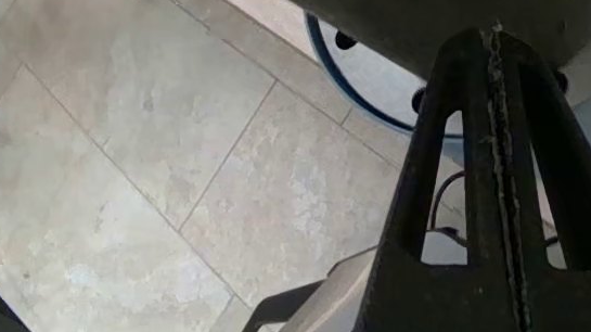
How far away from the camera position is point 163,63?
153.4cm

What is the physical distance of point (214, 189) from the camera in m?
1.362

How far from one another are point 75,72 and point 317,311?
42.19 inches

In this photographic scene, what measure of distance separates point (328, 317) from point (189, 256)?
553 mm

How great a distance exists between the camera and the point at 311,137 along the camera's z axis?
1.247m

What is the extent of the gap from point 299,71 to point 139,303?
0.531m

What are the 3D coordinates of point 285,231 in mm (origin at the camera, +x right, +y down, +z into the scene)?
(-12, 111, 1234)

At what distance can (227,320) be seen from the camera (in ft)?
4.174

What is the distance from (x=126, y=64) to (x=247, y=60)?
35.7 cm

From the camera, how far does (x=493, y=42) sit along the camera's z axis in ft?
0.388

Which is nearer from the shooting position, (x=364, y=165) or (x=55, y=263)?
(x=364, y=165)

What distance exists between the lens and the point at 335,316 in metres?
0.849

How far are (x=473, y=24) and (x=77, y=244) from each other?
4.987 feet

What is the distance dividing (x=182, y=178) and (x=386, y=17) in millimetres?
1312

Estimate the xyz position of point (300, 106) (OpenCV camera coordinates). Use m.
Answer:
(0.012, -0.107, 1.277)

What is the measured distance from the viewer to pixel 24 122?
5.871 feet

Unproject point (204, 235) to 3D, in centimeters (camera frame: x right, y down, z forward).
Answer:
(-16.0, 12.6, 134.9)

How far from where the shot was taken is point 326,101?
124.3 centimetres

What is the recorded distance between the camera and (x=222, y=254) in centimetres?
131.0
